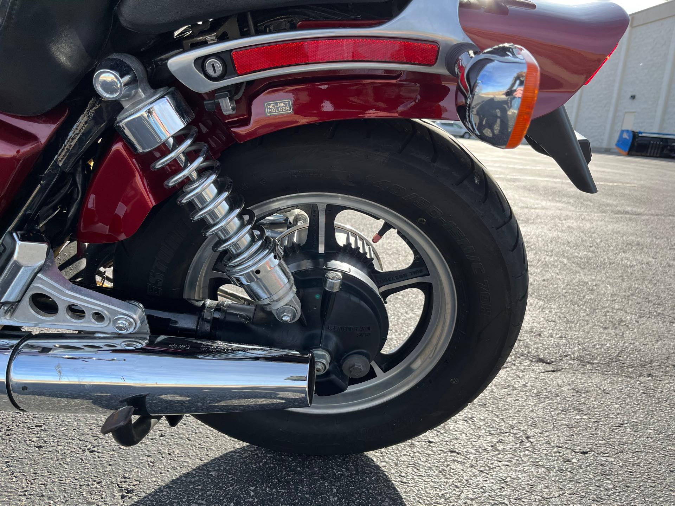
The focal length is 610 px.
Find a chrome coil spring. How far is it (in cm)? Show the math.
Position in the image: (215, 203)
Endpoints: (172, 137), (256, 263)
Size in the image = √((256 − 172)² + (263 − 137)²) = 151 px
Actual size ≈ 21.5 cm
Depth = focal length × actual size ÷ size in the image = 610 × 21.5 ÷ 151 = 86.9 cm
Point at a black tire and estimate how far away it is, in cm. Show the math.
Position in the image: (388, 184)
Endpoints: (159, 208), (523, 309)
Size in the image = √((523 − 159)² + (309 − 208)²) = 378 px
Actual size ≈ 58.7 cm
Depth = focal length × actual size ÷ size in the image = 610 × 58.7 ÷ 378 = 94.7 cm
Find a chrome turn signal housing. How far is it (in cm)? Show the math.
Position in the image: (497, 93)
Endpoints: (497, 146), (499, 45)
Size in the image = √((499 − 497)² + (146 − 45)²) = 101 px
Actual size ≈ 11.6 cm
Depth = focal length × actual size ÷ size in the image = 610 × 11.6 ÷ 101 = 70.1 cm
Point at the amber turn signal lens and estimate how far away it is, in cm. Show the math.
Position in the image: (526, 100)
Endpoints: (515, 147), (531, 54)
Size in the image = √((531 − 515)² + (147 − 54)²) = 94 px
Actual size ≈ 10.8 cm
Depth = focal length × actual size ÷ size in the image = 610 × 10.8 ÷ 94 = 70.1 cm
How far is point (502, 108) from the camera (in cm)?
70.1
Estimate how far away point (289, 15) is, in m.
0.844
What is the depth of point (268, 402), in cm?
90.2
